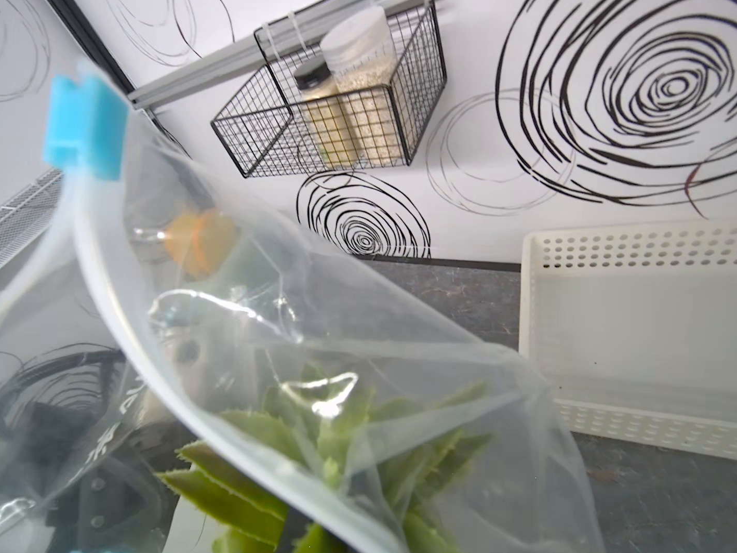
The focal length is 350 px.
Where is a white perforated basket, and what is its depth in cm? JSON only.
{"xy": [680, 321], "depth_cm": 43.5}
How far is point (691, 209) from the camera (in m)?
0.442
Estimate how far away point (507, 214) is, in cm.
56.8
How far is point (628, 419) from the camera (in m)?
0.349
